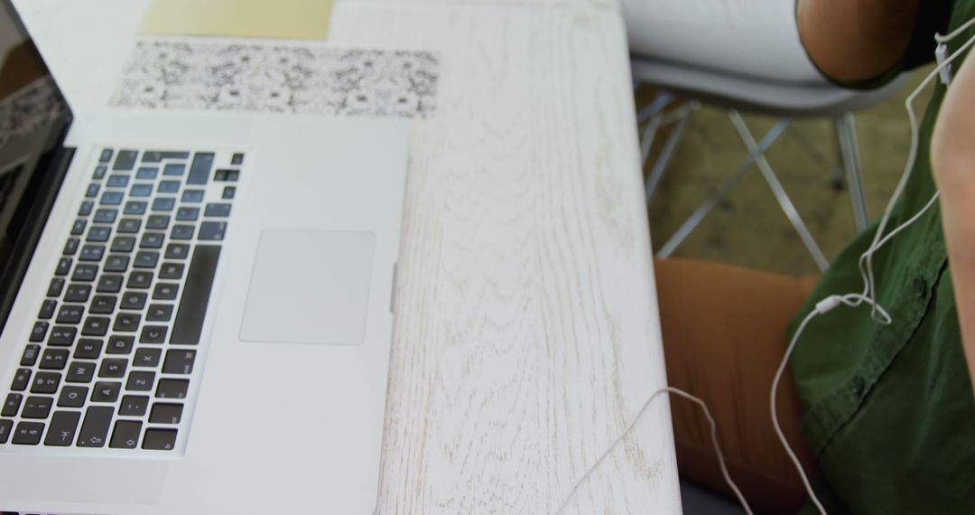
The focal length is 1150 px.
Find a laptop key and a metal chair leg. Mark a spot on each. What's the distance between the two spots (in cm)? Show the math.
Laptop key: at (195, 295), depth: about 84.7 cm
Metal chair leg: at (779, 192), depth: about 161.1 cm
Difference in the image plane: about 63.6 cm
Depth difference = 161.1 - 84.7 = 76.4 cm
Total distance = sqrt(difference in the image plane^2 + depth difference^2) = sqrt(63.6^2 + 76.4^2) = 99.4 cm
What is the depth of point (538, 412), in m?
0.824
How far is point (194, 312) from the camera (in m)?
0.842
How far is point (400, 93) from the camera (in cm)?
96.1
